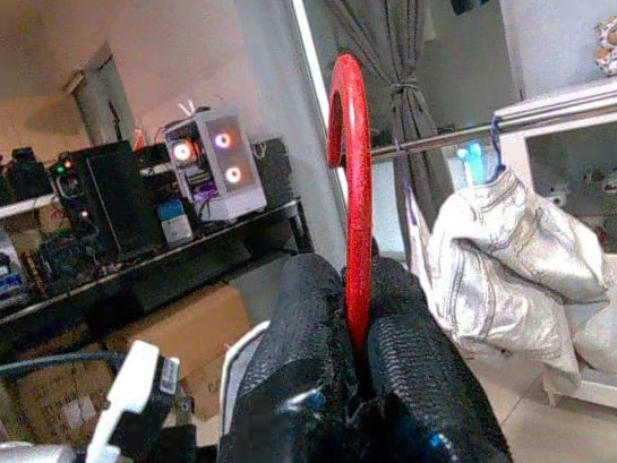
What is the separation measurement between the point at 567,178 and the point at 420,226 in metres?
0.573

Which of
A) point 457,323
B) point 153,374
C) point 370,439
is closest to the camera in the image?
point 370,439

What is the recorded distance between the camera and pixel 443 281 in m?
0.576

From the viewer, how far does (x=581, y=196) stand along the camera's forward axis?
1.055m

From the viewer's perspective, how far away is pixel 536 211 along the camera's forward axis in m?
0.649

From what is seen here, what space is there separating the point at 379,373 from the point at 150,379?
17.6cm

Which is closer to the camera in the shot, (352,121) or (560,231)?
(352,121)

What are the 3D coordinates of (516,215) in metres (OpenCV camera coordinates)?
(0.268, -0.020, 0.586)

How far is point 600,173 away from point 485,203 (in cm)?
63.1

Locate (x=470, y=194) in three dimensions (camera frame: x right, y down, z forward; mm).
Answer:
(201, -46, 566)

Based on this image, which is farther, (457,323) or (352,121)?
(457,323)

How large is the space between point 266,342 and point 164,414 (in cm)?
17.1

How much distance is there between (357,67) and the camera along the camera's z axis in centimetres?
7.4

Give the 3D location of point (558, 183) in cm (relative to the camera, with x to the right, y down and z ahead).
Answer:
(59.1, -11.2, 107.3)

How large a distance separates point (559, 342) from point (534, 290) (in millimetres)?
71

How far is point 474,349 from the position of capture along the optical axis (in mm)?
598

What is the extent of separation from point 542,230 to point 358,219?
2.135 feet

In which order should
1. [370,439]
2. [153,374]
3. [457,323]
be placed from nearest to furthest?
[370,439], [153,374], [457,323]

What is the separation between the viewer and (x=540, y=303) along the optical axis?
1.886 feet

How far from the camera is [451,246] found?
558 mm

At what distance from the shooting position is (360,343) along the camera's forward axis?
6.9 centimetres

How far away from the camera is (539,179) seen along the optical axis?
1.042 meters

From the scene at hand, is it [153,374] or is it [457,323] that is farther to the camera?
[457,323]
